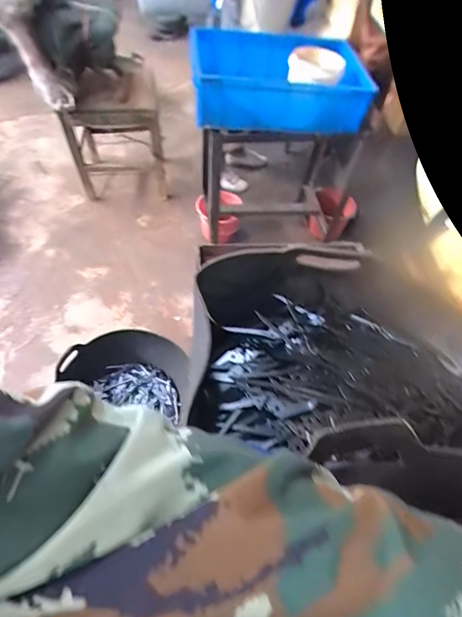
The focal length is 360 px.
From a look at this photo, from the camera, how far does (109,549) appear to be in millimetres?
148

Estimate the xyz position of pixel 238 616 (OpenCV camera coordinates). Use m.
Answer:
(0.003, 0.145, 0.170)

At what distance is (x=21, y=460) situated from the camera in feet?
0.433

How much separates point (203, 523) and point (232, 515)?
0.013m

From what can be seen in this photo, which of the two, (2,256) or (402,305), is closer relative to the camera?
(402,305)

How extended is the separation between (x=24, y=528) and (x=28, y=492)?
0.012 m

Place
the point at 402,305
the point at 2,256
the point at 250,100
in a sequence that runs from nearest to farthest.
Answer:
1. the point at 402,305
2. the point at 250,100
3. the point at 2,256

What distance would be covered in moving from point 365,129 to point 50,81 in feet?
4.224

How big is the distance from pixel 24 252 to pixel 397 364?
1702 mm

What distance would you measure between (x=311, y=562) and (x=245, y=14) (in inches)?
61.07

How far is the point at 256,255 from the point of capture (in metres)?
0.545

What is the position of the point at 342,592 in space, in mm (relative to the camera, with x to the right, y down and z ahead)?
(54, 138, 176)

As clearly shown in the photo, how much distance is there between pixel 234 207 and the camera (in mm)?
1579

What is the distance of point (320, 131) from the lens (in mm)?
1108

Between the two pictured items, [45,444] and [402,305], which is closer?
[45,444]

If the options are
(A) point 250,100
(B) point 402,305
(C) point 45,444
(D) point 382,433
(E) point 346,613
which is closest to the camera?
(C) point 45,444

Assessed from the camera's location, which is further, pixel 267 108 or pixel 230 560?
pixel 267 108

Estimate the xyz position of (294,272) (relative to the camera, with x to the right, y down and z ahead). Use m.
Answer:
(0.100, -0.057, 0.573)

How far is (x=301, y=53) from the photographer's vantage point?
1.042 metres

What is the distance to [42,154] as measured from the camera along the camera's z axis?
7.792ft

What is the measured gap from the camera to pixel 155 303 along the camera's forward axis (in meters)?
1.559

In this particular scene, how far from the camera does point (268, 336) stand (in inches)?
22.35

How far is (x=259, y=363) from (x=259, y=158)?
1.870 metres
